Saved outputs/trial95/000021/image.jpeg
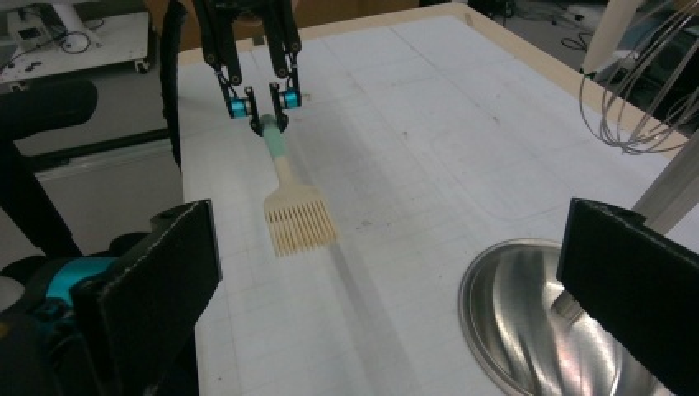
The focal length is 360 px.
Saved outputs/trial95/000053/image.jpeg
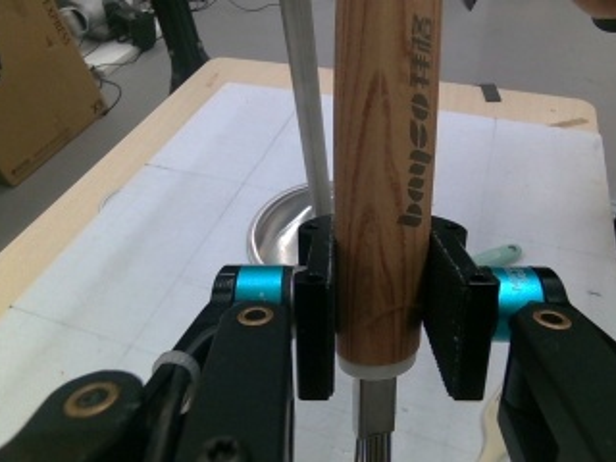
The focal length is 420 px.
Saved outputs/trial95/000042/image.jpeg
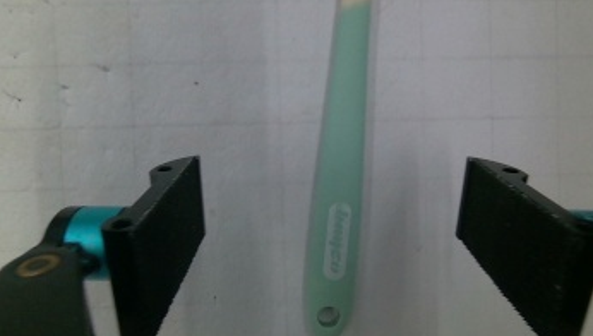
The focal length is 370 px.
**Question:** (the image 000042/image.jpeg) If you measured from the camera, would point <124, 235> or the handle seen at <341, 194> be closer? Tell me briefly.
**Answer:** I'd say point <124, 235>.

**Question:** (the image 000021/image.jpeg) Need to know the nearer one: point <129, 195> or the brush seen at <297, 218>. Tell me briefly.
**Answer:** I'd say the brush seen at <297, 218>.

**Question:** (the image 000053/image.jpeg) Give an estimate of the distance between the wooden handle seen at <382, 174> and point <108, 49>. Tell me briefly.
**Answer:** I get 243.2 cm.

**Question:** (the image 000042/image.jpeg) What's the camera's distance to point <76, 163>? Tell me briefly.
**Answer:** The camera is 12.0 cm from point <76, 163>.

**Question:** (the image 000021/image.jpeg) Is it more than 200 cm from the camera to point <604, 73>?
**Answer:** no

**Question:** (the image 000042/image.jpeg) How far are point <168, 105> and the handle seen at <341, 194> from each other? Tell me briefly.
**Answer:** Approximately 6.4 cm.

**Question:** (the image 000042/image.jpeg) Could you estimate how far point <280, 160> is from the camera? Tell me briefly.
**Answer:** 12.3 cm or so.

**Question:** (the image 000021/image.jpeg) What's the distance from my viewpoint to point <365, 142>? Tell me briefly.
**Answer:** It's 42.3 cm away.

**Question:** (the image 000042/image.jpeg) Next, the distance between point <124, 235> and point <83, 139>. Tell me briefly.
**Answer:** I get 7.1 cm.

